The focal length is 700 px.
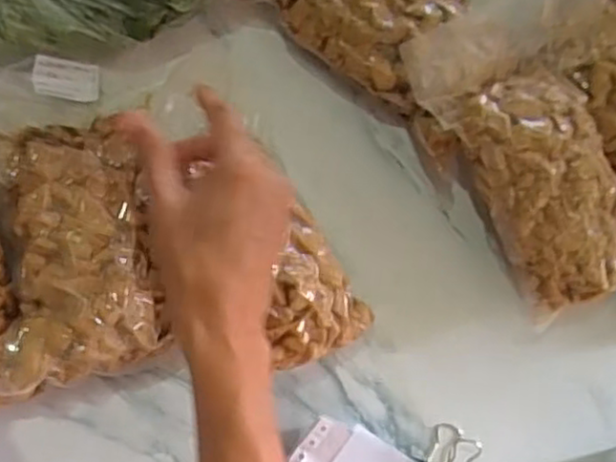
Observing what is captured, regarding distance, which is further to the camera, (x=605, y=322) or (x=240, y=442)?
(x=605, y=322)

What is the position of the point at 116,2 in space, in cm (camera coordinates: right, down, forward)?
(-12.2, -14.2, 43.9)

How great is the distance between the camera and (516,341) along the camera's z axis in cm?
53.6

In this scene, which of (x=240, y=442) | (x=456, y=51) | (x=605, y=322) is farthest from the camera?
(x=605, y=322)

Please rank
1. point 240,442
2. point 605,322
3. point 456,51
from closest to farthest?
point 240,442 < point 456,51 < point 605,322

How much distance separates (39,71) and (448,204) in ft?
0.996

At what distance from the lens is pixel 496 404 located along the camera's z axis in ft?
1.735

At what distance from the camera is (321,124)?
51.1cm

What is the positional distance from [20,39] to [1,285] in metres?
0.159

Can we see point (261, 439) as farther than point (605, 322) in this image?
No

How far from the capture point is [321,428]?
1.536 ft

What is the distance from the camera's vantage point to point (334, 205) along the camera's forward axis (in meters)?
0.508

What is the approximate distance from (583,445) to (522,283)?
0.146m

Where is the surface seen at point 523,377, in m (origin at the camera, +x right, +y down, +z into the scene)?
(0.159, 0.112, 0.536)

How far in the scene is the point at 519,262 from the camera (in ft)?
1.642

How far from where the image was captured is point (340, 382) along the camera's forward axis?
0.498m

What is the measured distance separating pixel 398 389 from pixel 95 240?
0.246m

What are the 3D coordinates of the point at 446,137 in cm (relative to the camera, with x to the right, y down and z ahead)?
(8.9, -6.0, 48.4)

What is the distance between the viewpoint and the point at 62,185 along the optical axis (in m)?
0.406

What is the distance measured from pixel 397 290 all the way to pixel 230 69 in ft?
0.652

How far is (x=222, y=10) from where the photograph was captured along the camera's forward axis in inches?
19.41

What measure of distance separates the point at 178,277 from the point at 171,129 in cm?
13.5

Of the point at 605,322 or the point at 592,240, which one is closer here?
the point at 592,240
